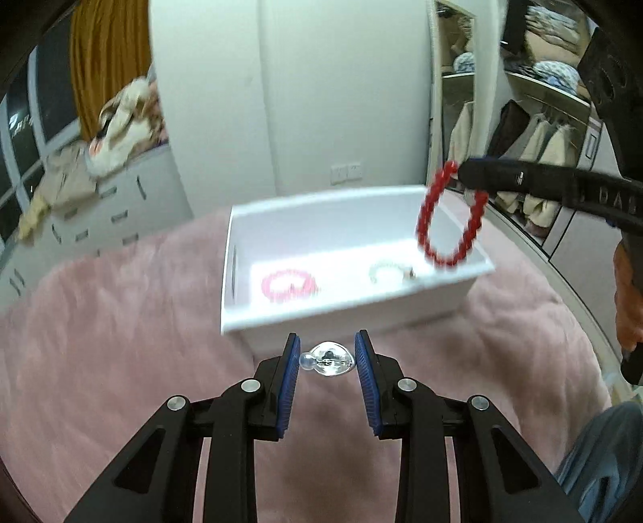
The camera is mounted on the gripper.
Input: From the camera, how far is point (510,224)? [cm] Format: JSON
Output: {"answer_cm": 127.7}
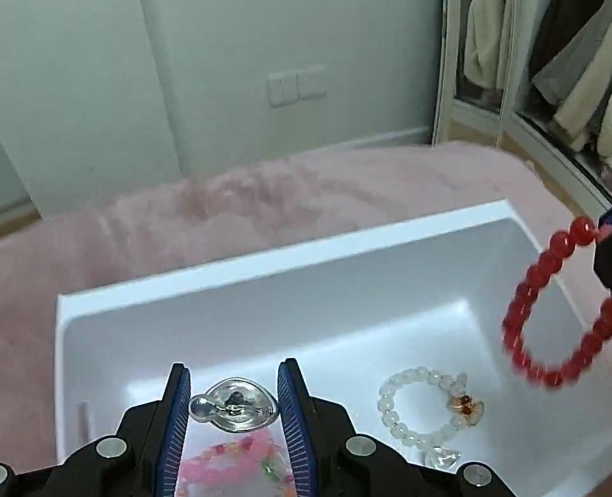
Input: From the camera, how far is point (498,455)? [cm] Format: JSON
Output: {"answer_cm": 23.2}
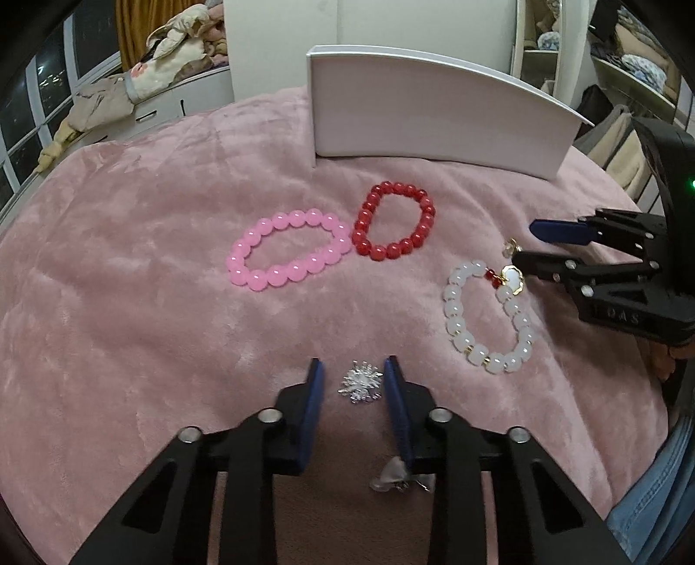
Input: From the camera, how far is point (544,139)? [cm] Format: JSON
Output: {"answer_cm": 18.1}
